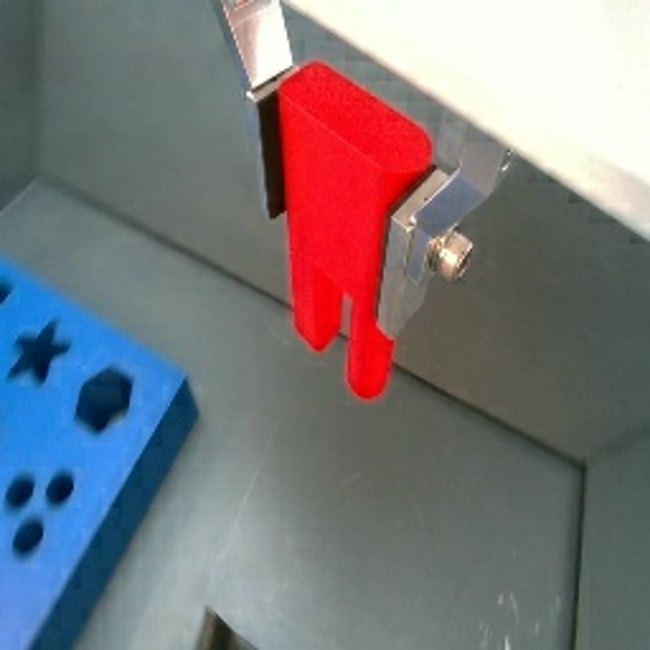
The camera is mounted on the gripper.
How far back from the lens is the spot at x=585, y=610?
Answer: 27.9 cm.
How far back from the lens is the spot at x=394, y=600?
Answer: 29.0 cm.
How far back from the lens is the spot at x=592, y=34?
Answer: 6.1 cm.
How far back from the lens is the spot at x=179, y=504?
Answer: 31.6 cm.
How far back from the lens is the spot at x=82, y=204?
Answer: 46.5 cm.
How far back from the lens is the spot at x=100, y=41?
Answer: 42.9 cm.
